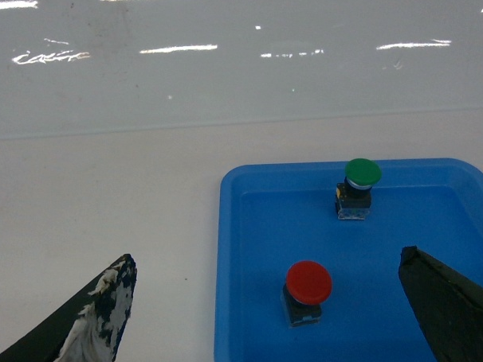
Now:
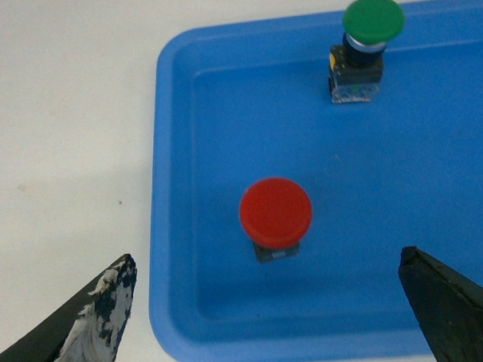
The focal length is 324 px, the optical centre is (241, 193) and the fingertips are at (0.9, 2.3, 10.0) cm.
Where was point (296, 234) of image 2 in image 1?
[322, 296]
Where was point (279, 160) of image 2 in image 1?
[303, 255]
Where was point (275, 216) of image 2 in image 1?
[309, 283]
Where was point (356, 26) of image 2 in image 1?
[353, 174]
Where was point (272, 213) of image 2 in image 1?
[307, 281]
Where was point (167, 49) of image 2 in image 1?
[228, 176]
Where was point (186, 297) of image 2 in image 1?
[237, 351]
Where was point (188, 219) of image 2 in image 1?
[238, 293]
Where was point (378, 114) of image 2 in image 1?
[370, 228]
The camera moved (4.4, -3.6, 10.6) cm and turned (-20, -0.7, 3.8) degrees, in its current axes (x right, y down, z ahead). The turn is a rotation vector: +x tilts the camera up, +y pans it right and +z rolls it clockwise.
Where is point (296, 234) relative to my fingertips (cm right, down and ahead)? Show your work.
Match in image 1: (322, 296)
Lens distortion: small
Without the rotation = (322, 296) rotated by (20, 0.7, -3.8) degrees = (325, 174)
Disparity in y = 174 - 234 = -60 px
Pixels from centre = 174 - 193 = -19 px
Depth = (focal length · move down - pixels from centre · move ahead) / disparity = (324 · (-3.6) - (-19) · 10.6) / (-60) = (-1166.4 - (-201.4)) / (-60) = -965 / (-60) = 16.1 cm
Right of the camera = (x - centre x) · depth / focal length = (296 - 241) · 16.1 / 324 = 2.7 cm
Down from the camera = (y - centre y) · depth / focal length = (234 - 193) · 16.1 / 324 = 2.0 cm
Offset = (right, down, depth) - fingertips = (2.7, 2.0, 16.1) - (0.9, 2.3, 10.0) = (1.8, -0.3, 6.1) cm
Between the fingers? no
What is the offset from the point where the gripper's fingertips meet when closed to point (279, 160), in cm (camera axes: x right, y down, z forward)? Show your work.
Match in image 1: (303, 255)
Lens distortion: small
Without the rotation = (303, 255) rotated by (20, 0.7, -3.8) degrees = (307, 136)
Disparity in x = 307 - 279 = 28 px
Pixels from centre = 307 - 241 = 66 px
Depth = (focal length · move right - pixels from centre · move ahead) / disparity = (324 · 4.4 - 66 · 10.6) / 28 = (1425.6 - 699.6) / 28 = 726 / 28 = 25.9 cm
Right of the camera = (x - centre x) · depth / focal length = (279 - 241) · 25.9 / 324 = 3.0 cm
Down from the camera = (y - centre y) · depth / focal length = (160 - 193) · 25.9 / 324 = -2.6 cm
Offset = (right, down, depth) - fingertips = (3.0, -2.6, 25.9) - (0.9, 2.3, 10.0) = (2.1, -4.9, 15.9) cm
Between the fingers? no
